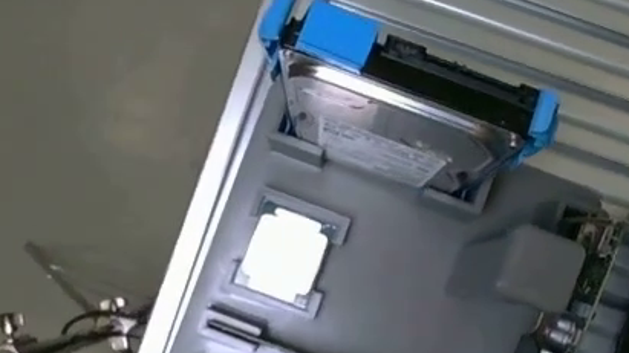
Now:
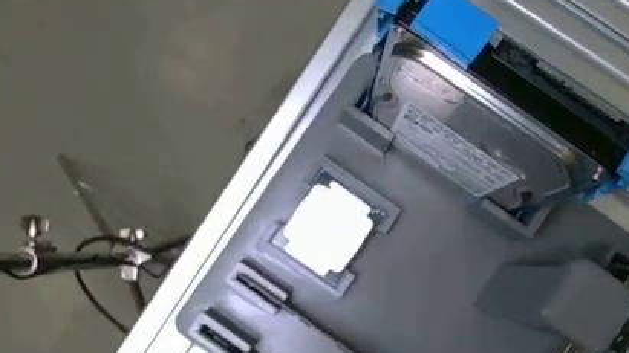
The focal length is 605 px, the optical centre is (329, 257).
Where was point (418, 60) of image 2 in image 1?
[314, 76]
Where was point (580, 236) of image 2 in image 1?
[529, 199]
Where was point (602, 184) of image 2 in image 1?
[521, 149]
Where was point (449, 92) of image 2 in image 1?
[352, 99]
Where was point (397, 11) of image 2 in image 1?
[279, 36]
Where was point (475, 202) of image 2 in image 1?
[418, 193]
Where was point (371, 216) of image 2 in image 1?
[323, 231]
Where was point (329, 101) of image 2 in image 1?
[256, 131]
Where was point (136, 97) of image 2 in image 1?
[86, 168]
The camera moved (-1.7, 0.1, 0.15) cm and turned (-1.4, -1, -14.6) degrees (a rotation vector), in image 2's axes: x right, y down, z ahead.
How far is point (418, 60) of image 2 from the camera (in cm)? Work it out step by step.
Match in image 1: (314, 76)
Lens distortion: small
Corrected for the turn = (314, 76) rotated by (1.4, 1, 14.6) degrees = (373, 63)
Parallax in x = 373 - 418 = -45 px
Pixels from centre = 373 - 329 = 44 px
Depth = (focal length * move right - pixels from centre * move ahead) / parallax = (605 * (-1.7) - 44 * 0.15) / (-45) = (-1028.5 - 6.6) / (-45) = -1035.1 / (-45) = 23.0 cm
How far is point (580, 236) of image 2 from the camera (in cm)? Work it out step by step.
Match in image 1: (529, 199)
Lens distortion: small
Corrected for the turn = (529, 199) rotated by (1.4, 1, 14.6) degrees = (551, 238)
Parallax in x = 551 - 580 = -29 px
Pixels from centre = 551 - 329 = 222 px
Depth = (focal length * move right - pixels from centre * move ahead) / parallax = (605 * (-1.7) - 222 * 0.15) / (-29) = (-1028.5 - 33.3) / (-29) = -1061.8 / (-29) = 36.6 cm
